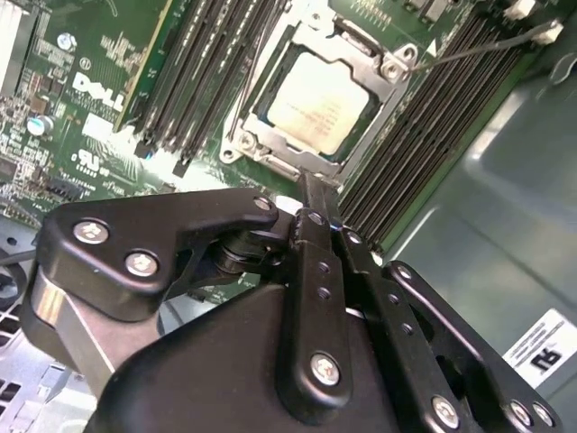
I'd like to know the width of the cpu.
4.3 centimetres.
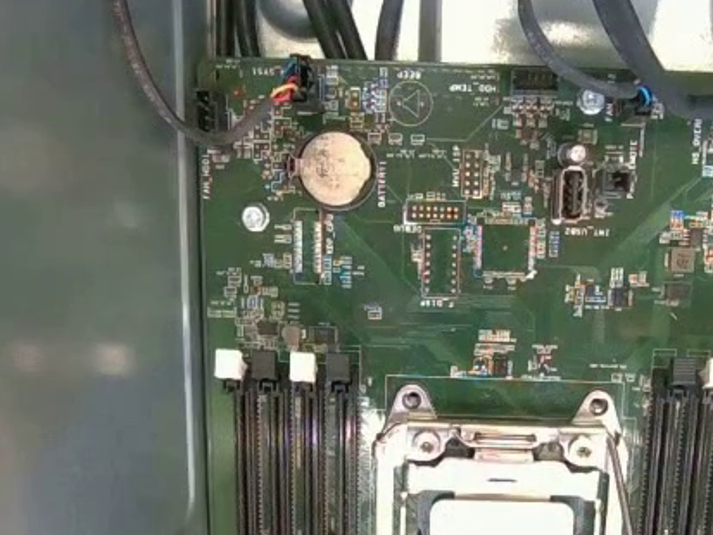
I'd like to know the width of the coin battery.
2.1 centimetres.
